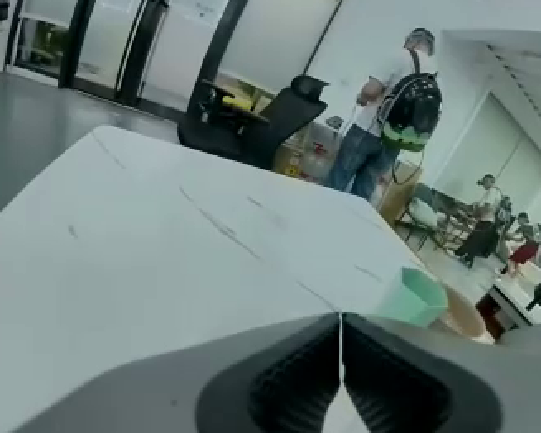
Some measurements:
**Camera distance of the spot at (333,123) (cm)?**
Approximately 213.3 cm.

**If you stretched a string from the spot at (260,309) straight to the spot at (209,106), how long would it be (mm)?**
It's about 2483 mm.

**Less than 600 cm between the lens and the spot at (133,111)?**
Yep

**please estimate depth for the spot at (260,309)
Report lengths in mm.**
That's 275 mm.

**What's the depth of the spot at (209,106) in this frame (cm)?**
The depth is 237.8 cm.

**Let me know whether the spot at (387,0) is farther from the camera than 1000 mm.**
Yep

